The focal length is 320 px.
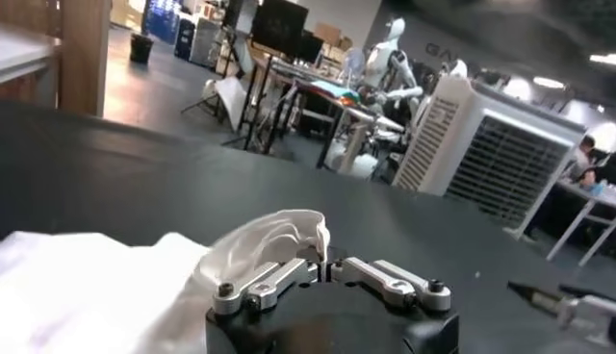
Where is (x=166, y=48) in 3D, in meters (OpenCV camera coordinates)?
(-2.764, -2.523, 6.129)

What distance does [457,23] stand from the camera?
21.887 feet

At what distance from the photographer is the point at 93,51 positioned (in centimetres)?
89.9

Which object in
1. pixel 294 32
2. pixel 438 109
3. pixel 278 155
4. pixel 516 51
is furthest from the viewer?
pixel 516 51

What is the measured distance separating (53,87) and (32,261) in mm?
967

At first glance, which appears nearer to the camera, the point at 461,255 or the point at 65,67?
the point at 461,255

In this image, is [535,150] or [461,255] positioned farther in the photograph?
[535,150]

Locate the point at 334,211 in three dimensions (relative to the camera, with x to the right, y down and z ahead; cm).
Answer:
(4.6, 5.8, 55.8)

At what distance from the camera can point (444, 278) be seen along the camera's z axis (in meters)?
0.49

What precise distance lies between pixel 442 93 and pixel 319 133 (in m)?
2.86

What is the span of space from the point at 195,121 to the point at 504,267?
3.11 meters

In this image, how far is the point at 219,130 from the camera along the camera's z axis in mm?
3218

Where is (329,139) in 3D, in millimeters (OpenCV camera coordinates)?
(175, -324, 2636)

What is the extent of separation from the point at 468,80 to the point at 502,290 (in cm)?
110.9

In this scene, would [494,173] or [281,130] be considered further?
[281,130]

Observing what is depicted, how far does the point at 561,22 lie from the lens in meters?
6.14

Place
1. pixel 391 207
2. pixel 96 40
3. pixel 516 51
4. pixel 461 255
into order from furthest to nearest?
pixel 516 51, pixel 96 40, pixel 391 207, pixel 461 255

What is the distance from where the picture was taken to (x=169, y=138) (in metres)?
0.58

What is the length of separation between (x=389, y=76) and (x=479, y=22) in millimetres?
5160

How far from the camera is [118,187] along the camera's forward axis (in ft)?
1.31

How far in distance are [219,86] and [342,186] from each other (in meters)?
2.89

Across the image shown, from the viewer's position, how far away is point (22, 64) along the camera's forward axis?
744 mm

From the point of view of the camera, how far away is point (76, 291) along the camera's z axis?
257mm
